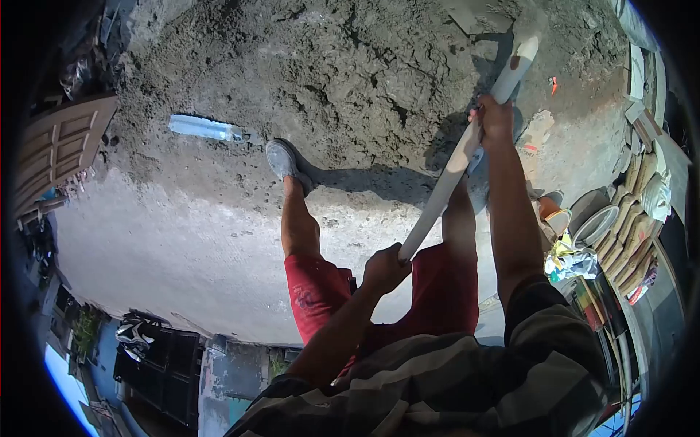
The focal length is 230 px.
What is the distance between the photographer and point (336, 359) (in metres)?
0.38

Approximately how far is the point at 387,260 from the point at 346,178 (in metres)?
0.59

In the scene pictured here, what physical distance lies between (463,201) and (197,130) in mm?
1143

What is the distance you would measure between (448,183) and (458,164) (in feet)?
0.15

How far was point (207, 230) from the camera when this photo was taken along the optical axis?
1.14 metres

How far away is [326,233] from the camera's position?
3.945 feet

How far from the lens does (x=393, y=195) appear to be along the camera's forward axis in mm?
1062

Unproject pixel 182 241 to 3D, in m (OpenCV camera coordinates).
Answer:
(-1.213, 0.172, 1.191)

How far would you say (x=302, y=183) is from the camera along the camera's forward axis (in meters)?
0.89

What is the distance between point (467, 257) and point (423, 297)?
7.44 inches

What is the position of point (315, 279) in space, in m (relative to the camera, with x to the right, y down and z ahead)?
(-0.106, 0.153, 0.529)

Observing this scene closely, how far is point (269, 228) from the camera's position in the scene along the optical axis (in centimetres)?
114.1

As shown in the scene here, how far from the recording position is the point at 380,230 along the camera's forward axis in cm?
122.0

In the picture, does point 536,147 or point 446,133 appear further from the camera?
point 536,147

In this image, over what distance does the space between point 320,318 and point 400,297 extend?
138.2 centimetres

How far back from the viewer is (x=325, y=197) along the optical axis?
40.74 inches

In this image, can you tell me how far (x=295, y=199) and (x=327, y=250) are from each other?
57.1 cm

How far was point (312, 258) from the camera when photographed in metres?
0.59

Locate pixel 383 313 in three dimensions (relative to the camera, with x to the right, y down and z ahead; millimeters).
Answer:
(199, 771, 1669)
